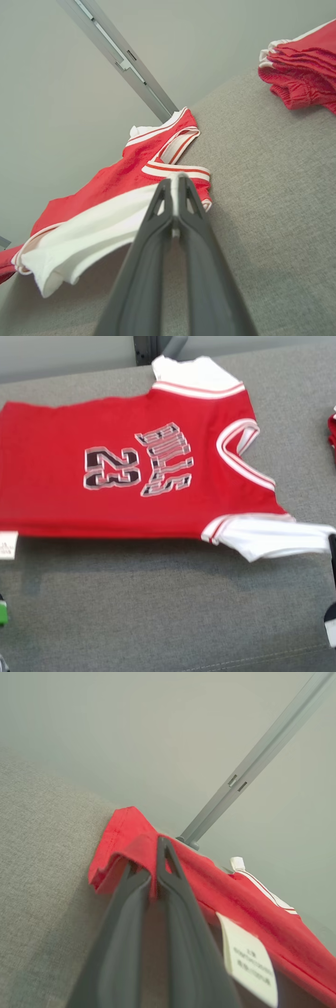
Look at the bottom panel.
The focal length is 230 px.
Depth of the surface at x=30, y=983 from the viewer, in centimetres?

Approximately 13.8 centimetres.

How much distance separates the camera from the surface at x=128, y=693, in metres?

That's 0.553 metres.

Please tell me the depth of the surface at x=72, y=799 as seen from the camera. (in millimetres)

About 320 millimetres from the camera.

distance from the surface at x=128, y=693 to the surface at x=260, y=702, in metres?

Roughly 0.338 metres in a straight line.

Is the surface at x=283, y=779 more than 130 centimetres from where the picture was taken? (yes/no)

No.

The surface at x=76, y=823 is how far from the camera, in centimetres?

Roughly 27.7 centimetres from the viewpoint.

